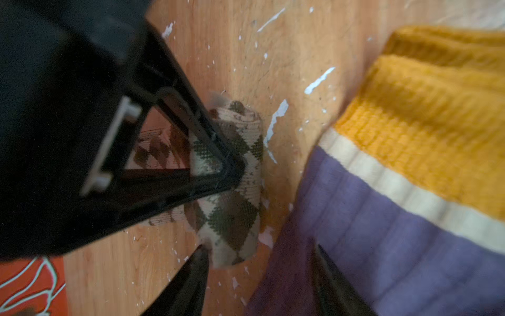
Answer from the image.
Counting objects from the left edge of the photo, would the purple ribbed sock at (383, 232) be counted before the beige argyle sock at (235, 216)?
no
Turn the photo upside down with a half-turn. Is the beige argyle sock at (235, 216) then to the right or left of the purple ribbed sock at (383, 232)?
right
